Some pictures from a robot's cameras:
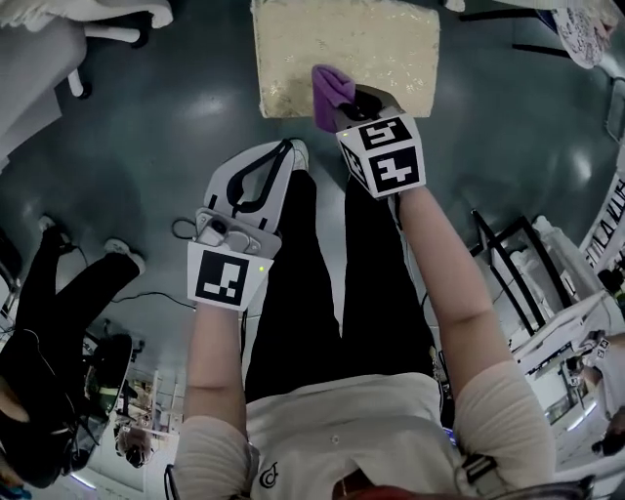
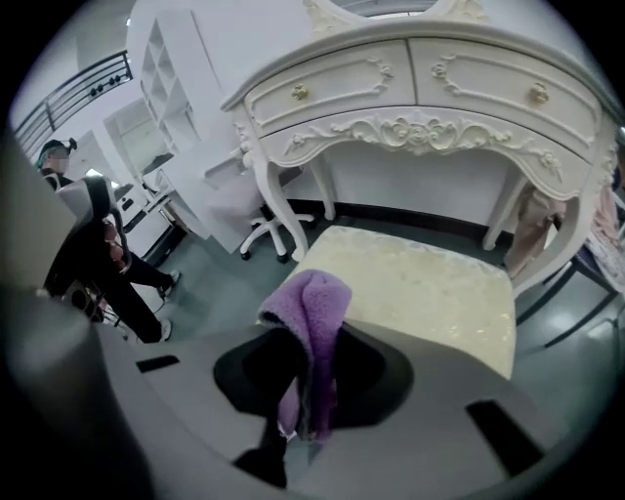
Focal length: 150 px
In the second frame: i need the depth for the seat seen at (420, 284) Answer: 15.9 cm
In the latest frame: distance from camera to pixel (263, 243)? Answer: 100.8 cm
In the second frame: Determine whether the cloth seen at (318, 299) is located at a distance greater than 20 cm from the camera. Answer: No
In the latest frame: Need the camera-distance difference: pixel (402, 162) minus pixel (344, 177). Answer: -21.7 cm
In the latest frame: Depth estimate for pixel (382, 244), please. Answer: 21.7 cm
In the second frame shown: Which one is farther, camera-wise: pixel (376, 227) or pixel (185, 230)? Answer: Pixel (185, 230)
